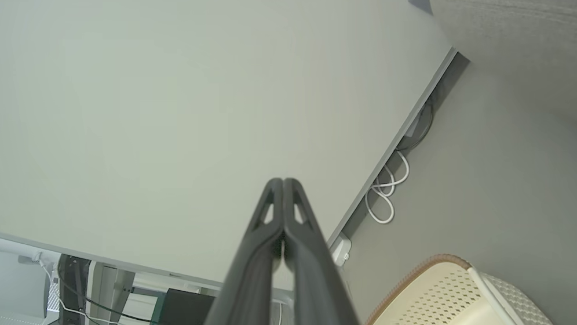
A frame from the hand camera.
Prompt: the camera and the spot at (272, 57) less than 80 centimetres apart?
Response: Yes

Prompt: the camera and the spot at (561, 67) less than 48 centimetres apart?
Response: Yes

Prompt: the camera and the spot at (69, 277) less than 200 centimetres apart?
Response: Yes

